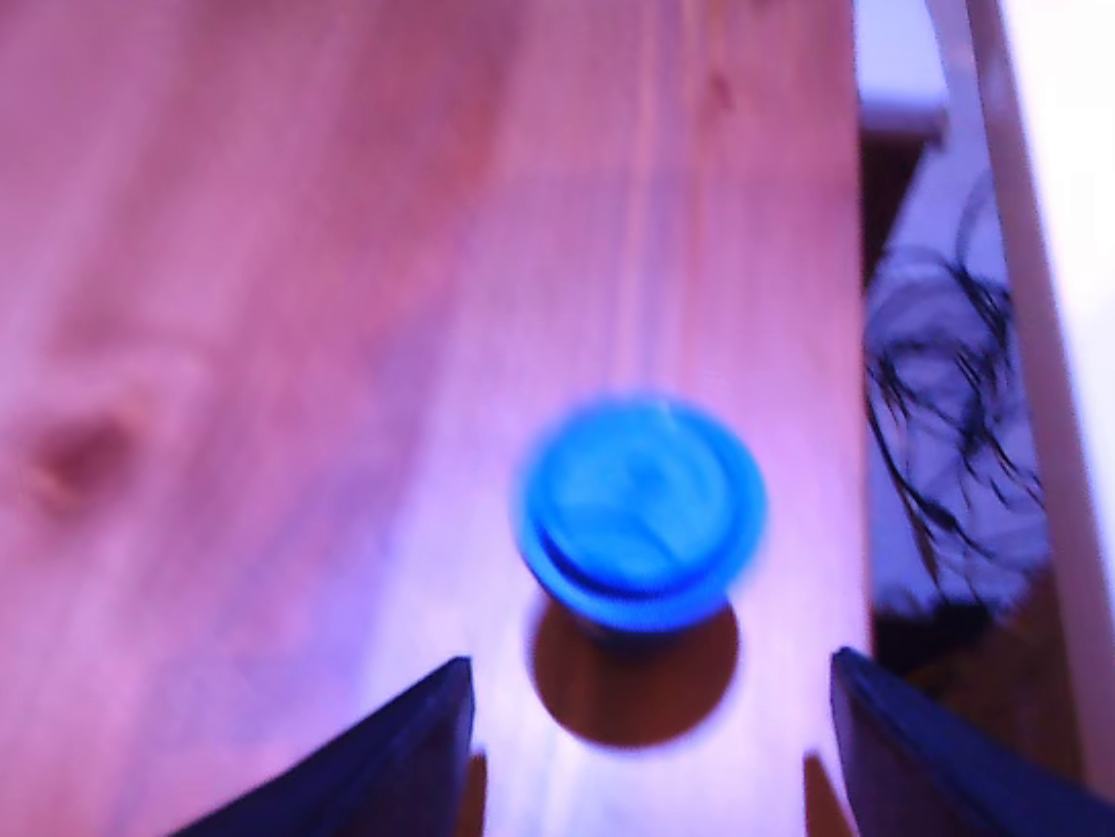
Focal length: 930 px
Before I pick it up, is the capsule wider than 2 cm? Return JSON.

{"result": true}

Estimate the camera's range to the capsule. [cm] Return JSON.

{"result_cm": 12.7}

